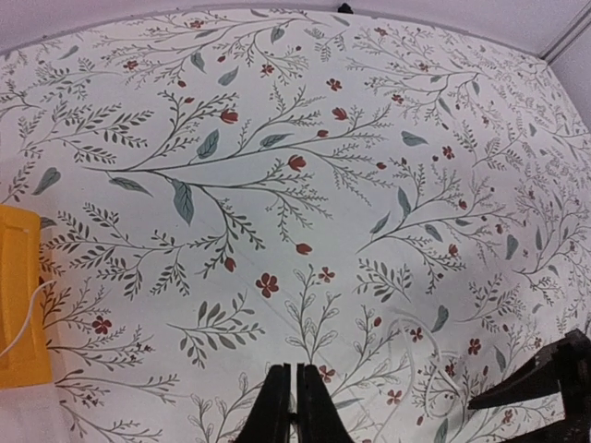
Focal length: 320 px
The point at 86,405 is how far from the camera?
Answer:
around 16.6 centimeters
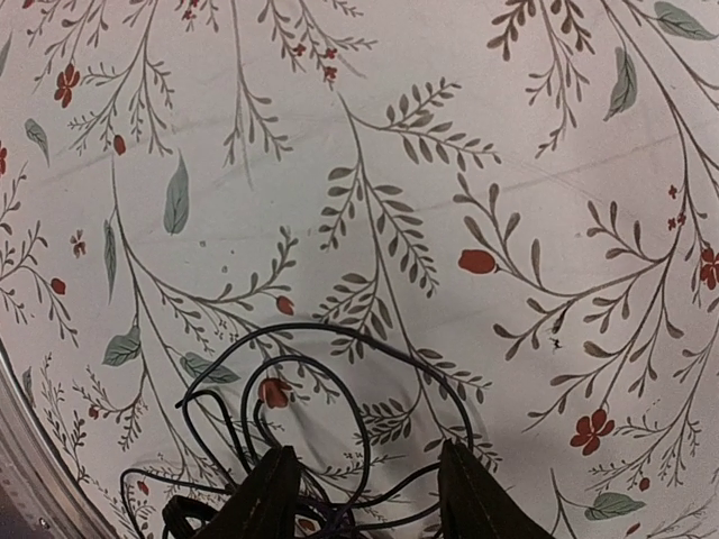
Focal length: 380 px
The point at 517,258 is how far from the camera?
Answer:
around 10.8 centimeters
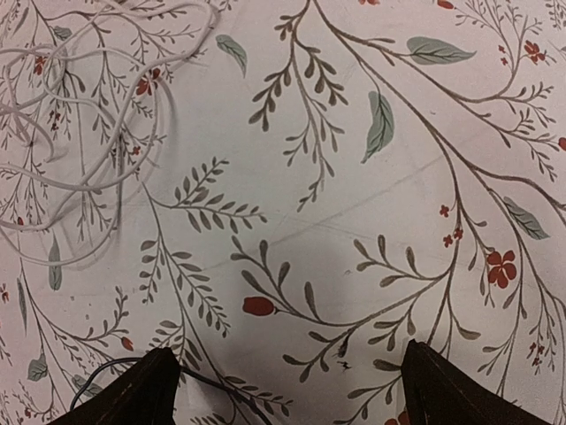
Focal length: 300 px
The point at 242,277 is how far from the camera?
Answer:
around 10.3 centimeters
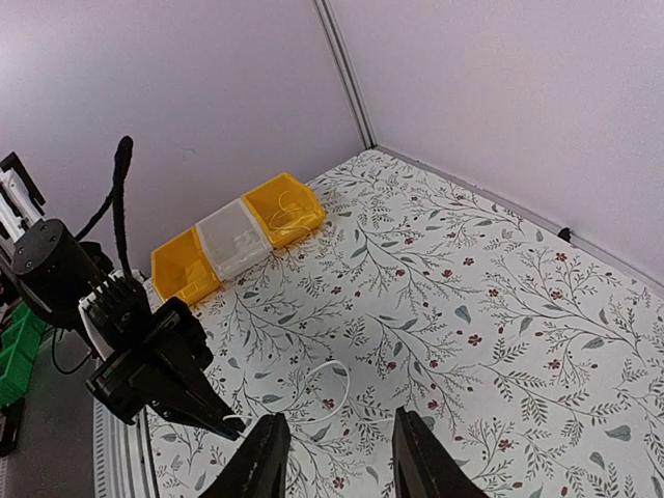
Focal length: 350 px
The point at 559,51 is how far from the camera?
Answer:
around 34.2 centimeters
